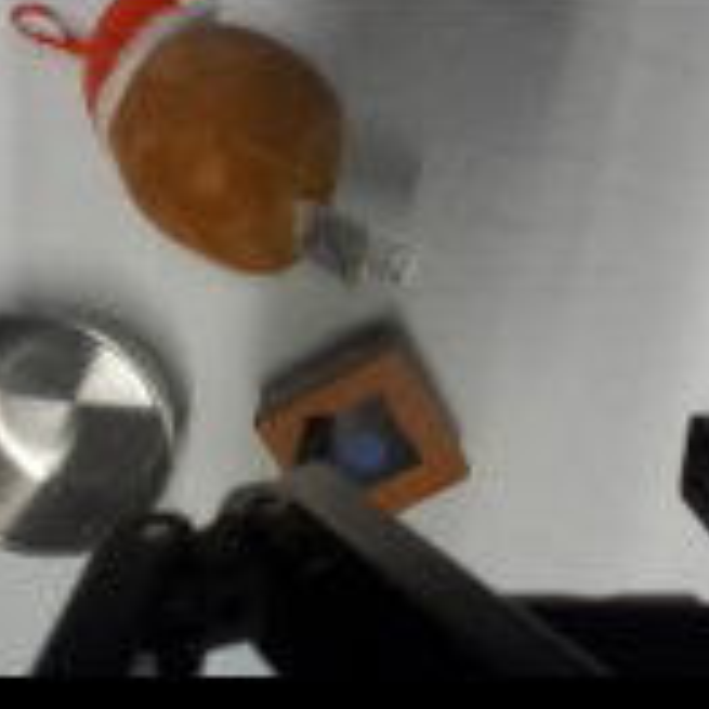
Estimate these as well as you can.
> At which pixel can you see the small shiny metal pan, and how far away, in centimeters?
(40, 430), 39.1 centimetres
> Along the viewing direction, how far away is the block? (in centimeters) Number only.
35.8
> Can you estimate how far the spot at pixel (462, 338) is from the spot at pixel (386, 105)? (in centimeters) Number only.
13.7
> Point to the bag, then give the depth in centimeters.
can't see any bag
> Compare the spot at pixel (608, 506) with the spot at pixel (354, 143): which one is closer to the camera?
spot at pixel (354, 143)
